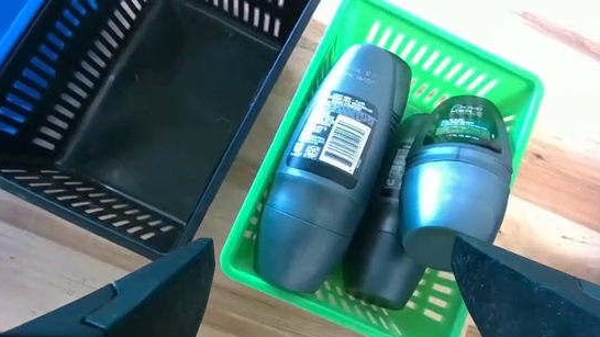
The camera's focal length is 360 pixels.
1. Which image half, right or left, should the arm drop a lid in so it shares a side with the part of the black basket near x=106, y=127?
left
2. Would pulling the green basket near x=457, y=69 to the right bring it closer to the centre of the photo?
no
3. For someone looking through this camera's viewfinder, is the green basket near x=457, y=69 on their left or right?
right
